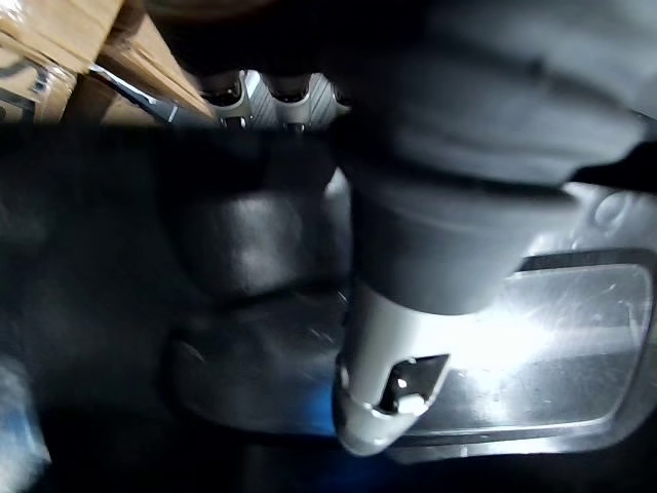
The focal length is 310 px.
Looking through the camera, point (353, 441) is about 3.8 in away.
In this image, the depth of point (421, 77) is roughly 1.9 in.
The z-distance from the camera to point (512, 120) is 2.0 in.
